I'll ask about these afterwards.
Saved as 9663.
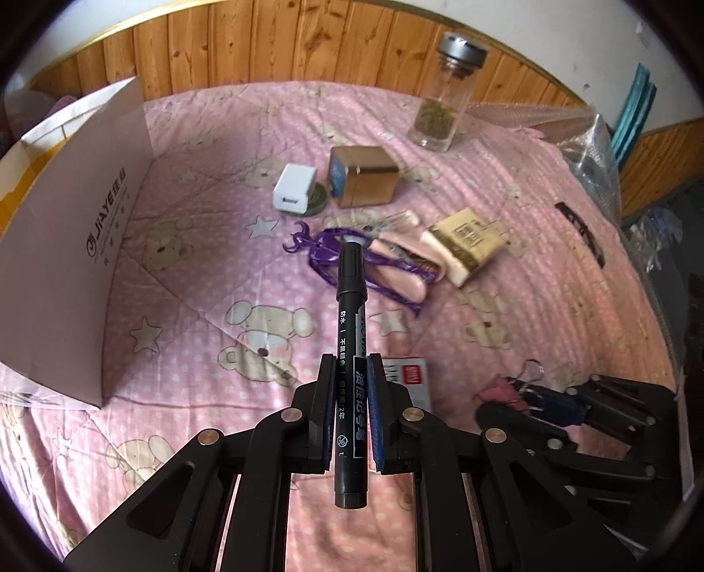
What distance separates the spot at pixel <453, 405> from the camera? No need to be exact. Around 0.16 m
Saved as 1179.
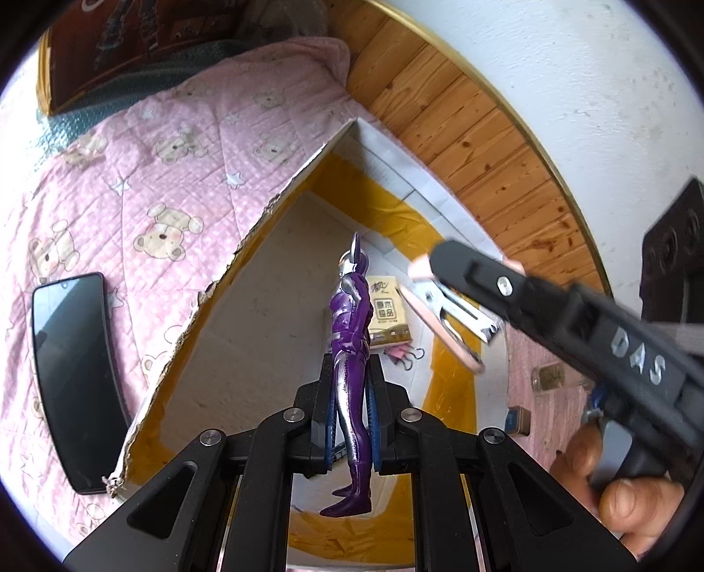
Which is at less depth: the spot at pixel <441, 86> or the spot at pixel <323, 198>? The spot at pixel <323, 198>
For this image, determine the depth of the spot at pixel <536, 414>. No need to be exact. Around 0.45 m
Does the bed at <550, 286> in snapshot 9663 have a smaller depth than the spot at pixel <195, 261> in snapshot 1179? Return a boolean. False
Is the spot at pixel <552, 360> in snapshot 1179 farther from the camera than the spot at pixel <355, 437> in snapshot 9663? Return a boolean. True
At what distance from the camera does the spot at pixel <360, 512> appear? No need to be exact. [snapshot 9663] Around 0.12 m
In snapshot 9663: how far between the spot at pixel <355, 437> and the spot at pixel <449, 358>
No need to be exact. Around 0.11 m
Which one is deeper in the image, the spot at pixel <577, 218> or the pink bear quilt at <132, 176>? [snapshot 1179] The spot at pixel <577, 218>
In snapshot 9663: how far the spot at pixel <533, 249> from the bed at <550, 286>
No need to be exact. Around 0.05 m
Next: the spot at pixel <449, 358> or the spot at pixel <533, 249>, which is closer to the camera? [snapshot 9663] The spot at pixel <449, 358>
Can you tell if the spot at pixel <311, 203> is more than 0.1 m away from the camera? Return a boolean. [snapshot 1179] True
